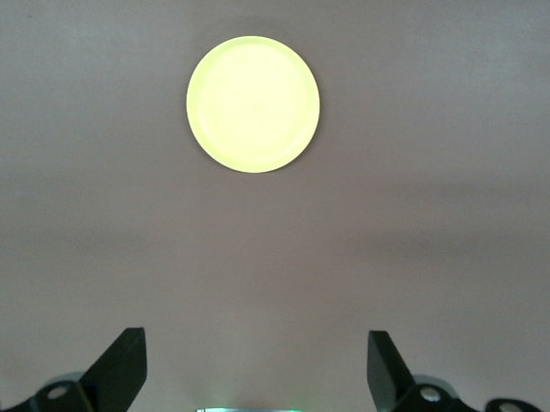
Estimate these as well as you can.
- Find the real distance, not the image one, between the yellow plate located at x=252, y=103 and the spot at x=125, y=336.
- Approximately 0.44 m.
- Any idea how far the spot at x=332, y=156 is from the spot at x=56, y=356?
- About 0.59 m.
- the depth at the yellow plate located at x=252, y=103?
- Somewhere near 0.54 m.
